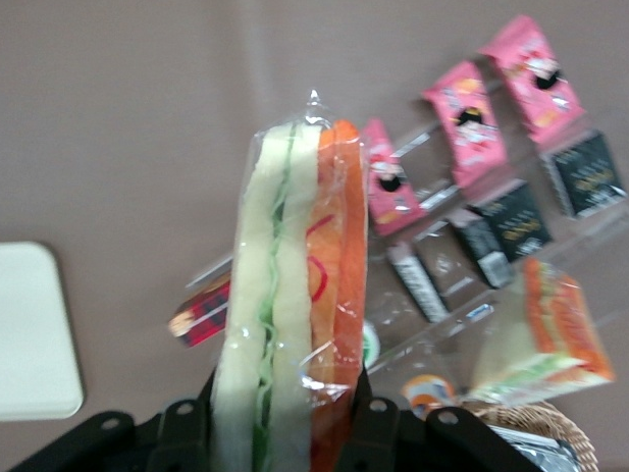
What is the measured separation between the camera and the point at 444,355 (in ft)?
1.710

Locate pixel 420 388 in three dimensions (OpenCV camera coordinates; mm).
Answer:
(102, 147, 374)

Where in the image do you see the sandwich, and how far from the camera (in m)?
(292,296), 0.133 m

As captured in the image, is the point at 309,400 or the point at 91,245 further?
the point at 91,245

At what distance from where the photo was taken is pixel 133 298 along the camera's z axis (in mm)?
552

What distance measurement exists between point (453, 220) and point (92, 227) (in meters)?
0.462

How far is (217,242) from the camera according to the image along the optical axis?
52.9cm

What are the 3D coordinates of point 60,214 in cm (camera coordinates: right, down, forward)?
(-34.2, -2.9, 53.0)

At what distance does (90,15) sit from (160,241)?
0.943 ft

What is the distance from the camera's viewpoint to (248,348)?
0.408 ft

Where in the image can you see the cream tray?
(24, 331)

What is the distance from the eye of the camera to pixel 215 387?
120mm

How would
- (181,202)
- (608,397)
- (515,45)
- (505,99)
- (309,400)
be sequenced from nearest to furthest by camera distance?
(309,400) < (515,45) < (505,99) < (181,202) < (608,397)

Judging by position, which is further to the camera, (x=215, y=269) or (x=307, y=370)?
(x=215, y=269)

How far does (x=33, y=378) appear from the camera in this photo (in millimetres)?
583

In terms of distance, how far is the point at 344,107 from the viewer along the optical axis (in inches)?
19.09

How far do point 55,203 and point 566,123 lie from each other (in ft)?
2.086

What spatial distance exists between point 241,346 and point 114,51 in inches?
19.53

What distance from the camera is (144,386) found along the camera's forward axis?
0.581 metres
